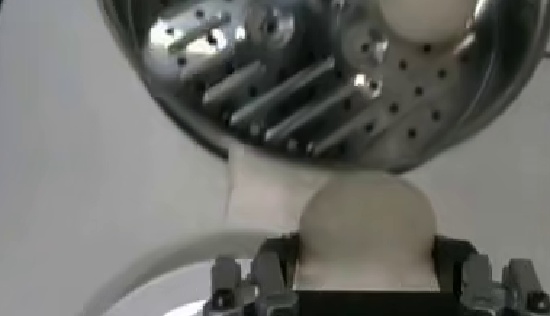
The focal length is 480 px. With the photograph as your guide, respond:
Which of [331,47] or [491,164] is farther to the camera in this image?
[491,164]

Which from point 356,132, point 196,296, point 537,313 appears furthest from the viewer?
point 196,296

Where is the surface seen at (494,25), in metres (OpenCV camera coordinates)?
(0.160, -0.097, 0.329)

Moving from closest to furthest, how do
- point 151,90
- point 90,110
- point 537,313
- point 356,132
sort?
point 537,313, point 151,90, point 356,132, point 90,110

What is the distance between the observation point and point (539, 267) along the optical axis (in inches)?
18.30

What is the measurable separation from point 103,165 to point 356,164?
0.26 meters

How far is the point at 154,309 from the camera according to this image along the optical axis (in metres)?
0.44

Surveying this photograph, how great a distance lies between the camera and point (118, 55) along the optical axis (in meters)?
0.50

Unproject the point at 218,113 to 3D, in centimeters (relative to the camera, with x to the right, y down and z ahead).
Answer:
(-3.8, -3.1, 34.0)

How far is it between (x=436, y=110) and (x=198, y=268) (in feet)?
0.81

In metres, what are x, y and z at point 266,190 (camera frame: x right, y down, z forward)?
(-0.004, 0.019, 0.282)

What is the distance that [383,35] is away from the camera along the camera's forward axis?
355 millimetres

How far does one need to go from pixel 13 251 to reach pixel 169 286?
0.462 ft

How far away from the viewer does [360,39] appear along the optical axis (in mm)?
354

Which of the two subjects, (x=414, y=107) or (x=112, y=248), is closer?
(x=414, y=107)

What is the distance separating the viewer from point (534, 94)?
0.50 m

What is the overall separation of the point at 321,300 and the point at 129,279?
0.33 m

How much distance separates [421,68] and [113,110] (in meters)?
0.30

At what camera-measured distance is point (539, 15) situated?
281mm

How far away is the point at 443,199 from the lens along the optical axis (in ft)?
1.57

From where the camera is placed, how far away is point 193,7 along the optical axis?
0.35 meters

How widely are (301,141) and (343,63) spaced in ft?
0.22

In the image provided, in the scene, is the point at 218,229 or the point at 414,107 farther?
the point at 218,229
